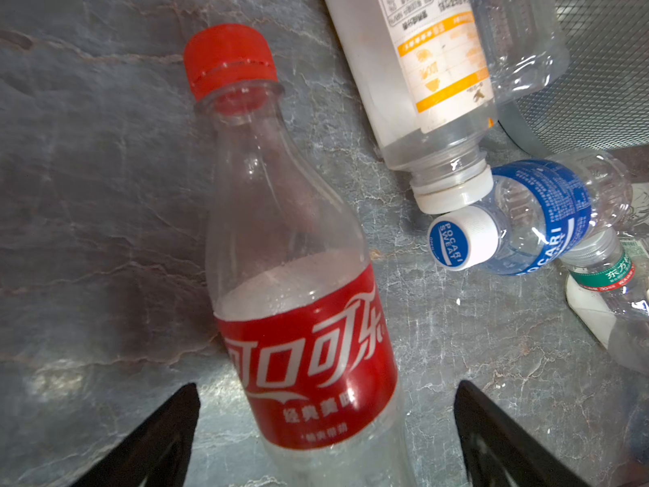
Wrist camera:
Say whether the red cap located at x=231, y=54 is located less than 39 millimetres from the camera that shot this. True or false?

false

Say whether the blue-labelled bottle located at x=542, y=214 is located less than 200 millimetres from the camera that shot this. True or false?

true

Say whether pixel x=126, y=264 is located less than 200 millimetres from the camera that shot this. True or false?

true

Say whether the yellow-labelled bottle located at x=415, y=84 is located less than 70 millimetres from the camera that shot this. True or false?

false

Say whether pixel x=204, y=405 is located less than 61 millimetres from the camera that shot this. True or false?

false

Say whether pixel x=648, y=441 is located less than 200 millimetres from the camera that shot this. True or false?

false

